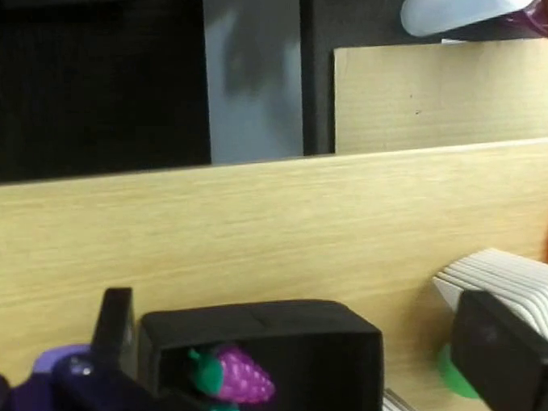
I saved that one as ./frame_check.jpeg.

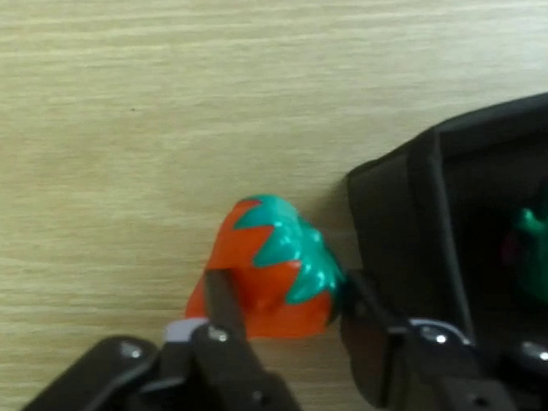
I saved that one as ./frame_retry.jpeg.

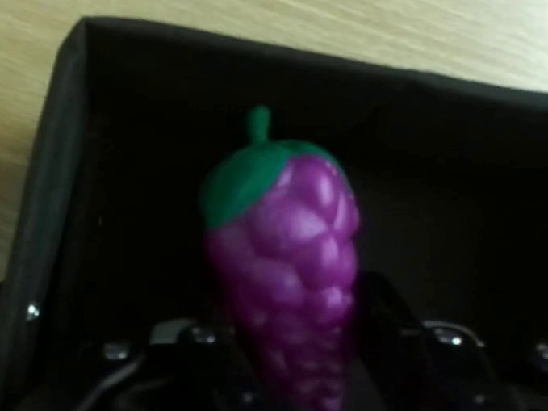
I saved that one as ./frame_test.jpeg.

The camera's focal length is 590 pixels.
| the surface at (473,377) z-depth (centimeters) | 11.2 |
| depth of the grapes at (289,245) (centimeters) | 14.8 |
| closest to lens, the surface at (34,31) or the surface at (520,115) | surface at (520,115) |
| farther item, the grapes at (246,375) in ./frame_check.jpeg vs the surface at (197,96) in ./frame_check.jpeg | surface at (197,96) in ./frame_check.jpeg |
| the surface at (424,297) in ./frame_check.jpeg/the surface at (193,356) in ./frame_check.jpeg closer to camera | surface at (193,356) in ./frame_check.jpeg |
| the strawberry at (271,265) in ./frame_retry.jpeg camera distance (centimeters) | 16.7 |
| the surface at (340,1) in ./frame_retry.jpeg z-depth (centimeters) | 23.9 |
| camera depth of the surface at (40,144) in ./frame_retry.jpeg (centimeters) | 21.3 |
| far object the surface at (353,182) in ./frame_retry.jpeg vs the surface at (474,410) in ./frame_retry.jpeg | surface at (353,182) in ./frame_retry.jpeg |
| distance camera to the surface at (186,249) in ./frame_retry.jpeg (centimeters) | 21.9 |
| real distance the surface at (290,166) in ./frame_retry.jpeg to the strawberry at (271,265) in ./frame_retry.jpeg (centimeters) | 7.1 |
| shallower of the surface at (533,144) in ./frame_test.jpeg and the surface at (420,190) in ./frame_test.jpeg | surface at (533,144) in ./frame_test.jpeg |
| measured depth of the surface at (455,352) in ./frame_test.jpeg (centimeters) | 12.6 |
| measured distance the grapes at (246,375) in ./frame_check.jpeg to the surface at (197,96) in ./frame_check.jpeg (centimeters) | 85.4 |
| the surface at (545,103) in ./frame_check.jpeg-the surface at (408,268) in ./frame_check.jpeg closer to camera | surface at (408,268) in ./frame_check.jpeg |
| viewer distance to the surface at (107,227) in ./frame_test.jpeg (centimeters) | 18.7 |
